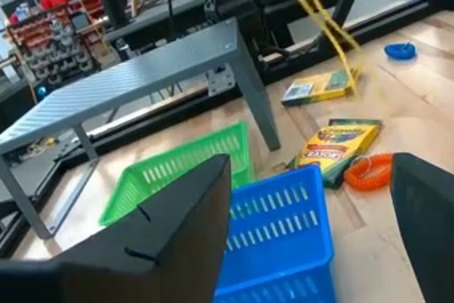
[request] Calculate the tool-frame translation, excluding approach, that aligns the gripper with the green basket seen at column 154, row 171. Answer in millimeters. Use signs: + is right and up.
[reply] -150, -198
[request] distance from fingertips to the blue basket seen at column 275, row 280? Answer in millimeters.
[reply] 180
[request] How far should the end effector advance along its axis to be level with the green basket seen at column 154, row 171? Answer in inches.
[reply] 13.3
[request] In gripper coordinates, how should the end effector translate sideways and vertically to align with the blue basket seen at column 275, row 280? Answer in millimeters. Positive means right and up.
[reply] -10, -141
